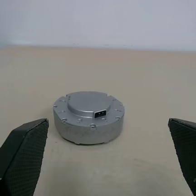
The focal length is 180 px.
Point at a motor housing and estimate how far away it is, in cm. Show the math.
Pixel: (89, 117)
Edges: (54, 118), (123, 118)
Size in pixels = 123 - 54 = 69 px
Actual size: about 8.4 cm
Depth = focal length * actual size / size in pixels = 180 * 8.4 / 69 = 21.9 cm
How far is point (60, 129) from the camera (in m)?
0.216
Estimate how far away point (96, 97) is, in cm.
24.1
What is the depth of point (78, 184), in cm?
16.4
